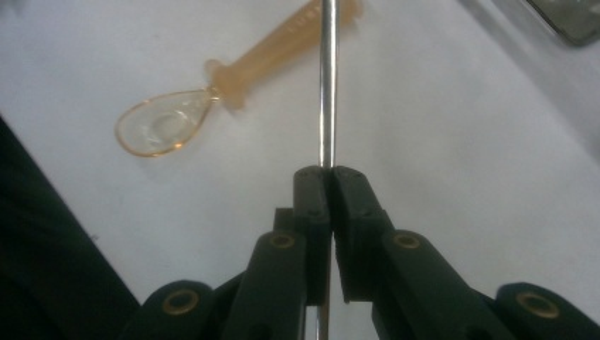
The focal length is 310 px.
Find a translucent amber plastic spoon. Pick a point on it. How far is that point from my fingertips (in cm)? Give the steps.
Where the fingertips would meet: at (323, 188), depth ≈ 11.2 cm
Translucent amber plastic spoon: at (159, 123), depth ≈ 15.6 cm
Forward = object depth − fingertip depth = 15.6 − 11.2 = 4.4 cm
Right of the fingertips ≈ -8.0 cm
Down from the fingertips ≈ -3.0 cm
Distance = √(forward² + right² + down²) = √(4.4² + (-8.0)² + (-3.0)²) = 9.6 cm
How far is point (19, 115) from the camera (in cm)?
15.8
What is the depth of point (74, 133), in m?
0.16
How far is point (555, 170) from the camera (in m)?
0.15
